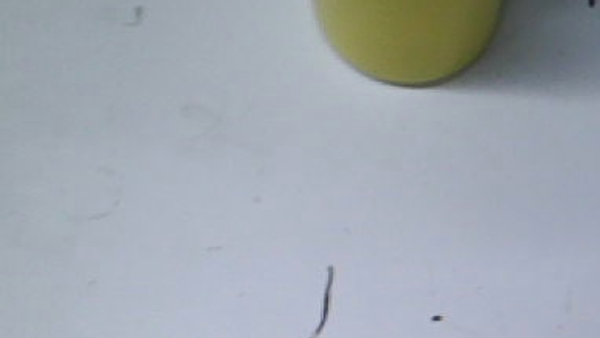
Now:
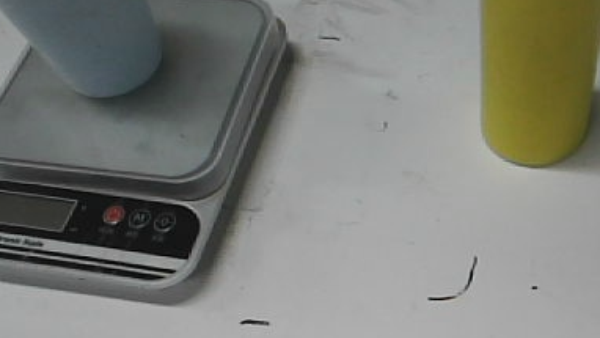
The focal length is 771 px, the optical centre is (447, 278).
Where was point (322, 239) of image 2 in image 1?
[44, 256]
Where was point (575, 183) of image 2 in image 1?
[489, 111]
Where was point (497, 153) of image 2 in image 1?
[348, 62]
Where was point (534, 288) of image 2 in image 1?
[437, 318]
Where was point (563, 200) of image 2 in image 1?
[471, 145]
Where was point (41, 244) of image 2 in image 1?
out of view
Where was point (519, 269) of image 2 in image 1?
[407, 284]
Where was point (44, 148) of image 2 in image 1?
out of view
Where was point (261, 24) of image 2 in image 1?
out of view
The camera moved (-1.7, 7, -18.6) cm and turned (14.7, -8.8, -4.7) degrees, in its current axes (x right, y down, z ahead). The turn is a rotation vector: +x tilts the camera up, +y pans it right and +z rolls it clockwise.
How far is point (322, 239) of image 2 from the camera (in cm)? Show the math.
Match in image 1: (44, 256)
Lens distortion: small
With the camera's turn undone = (44, 256) rotated by (-14.7, 8.8, 4.7) degrees = (174, 425)
Parallax in y = 425 - 239 = 186 px
Pixels from centre = 425 - 278 = 147 px
Depth = (focal length · move down - pixels from centre · move ahead) / parallax = (771 · 7 - 147 · (-18.6)) / 186 = (5397 - (-2734.2)) / 186 = 8131.2 / 186 = 43.7 cm
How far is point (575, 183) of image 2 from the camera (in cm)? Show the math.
Match in image 1: (489, 111)
Lens distortion: small
With the camera's turn undone = (489, 111) rotated by (-14.7, 8.8, 4.7) degrees = (614, 319)
Parallax in y = 319 - 183 = 136 px
Pixels from centre = 319 - 278 = 41 px
Depth = (focal length · move down - pixels from centre · move ahead) / parallax = (771 · 7 - 41 · (-18.6)) / 136 = (5397 - (-762.6)) / 136 = 6159.6 / 136 = 45.3 cm
